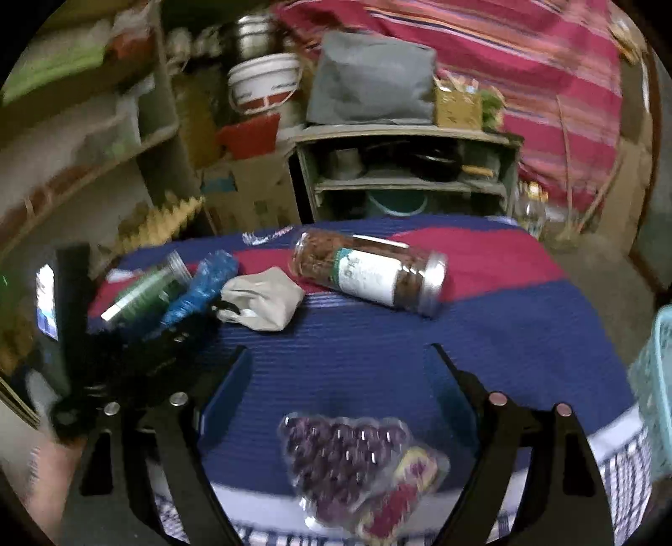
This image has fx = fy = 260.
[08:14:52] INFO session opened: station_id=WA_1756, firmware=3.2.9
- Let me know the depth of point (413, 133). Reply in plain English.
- Roughly 67.7 centimeters from the viewpoint.
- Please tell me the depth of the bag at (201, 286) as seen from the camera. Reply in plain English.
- 24.6 centimeters from the camera.
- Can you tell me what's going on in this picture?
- A gripper with two black fingers reaches over a table covered in a blue, red and white cloth, where a jar, some bags and a clear pack of round purple items lie, with cluttered shelves and a pink striped cloth behind.
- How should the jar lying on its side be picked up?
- Grip it gently but firmly around the middle of its body so it doesn't roll away.
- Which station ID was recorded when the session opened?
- WA_1756
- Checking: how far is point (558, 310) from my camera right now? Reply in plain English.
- Somewhere near 18.6 centimeters.
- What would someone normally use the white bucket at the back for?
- It is normally used for holding or carrying things such as liquids or loose goods.
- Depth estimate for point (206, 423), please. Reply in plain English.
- Close to 6.6 centimeters.
